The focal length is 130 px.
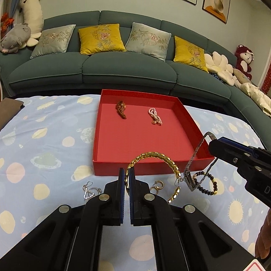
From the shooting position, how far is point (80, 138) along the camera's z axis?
0.882ft

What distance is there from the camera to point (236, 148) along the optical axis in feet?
0.320

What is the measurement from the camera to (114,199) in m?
0.079

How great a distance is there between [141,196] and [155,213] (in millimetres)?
22

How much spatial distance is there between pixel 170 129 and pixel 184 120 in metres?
0.055

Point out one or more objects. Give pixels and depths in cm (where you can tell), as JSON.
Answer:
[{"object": "planet-print cloth", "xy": [33, 150], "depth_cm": 21.7}, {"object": "dark bead bracelet", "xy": [204, 184]}, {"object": "pink bead strand", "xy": [155, 116]}, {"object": "red box", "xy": [106, 169], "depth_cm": 19.9}, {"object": "gold chain bracelet", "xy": [153, 159]}]

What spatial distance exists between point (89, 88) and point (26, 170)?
0.846m

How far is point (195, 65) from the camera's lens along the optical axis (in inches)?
43.62

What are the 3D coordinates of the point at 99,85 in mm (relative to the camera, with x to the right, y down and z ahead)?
(-253, -367, 870)

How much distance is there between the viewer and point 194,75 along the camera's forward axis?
0.947 meters

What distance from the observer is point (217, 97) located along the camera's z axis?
1.012 m

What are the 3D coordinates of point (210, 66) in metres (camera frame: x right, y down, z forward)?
(0.865, -0.789, 1.154)

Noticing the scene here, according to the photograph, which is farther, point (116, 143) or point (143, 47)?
point (143, 47)

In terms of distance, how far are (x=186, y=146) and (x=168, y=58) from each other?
3.989ft

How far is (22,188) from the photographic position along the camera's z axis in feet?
0.507

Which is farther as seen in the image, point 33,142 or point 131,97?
point 131,97

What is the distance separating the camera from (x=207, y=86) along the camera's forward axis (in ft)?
3.134

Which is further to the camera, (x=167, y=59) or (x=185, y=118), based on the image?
(x=167, y=59)
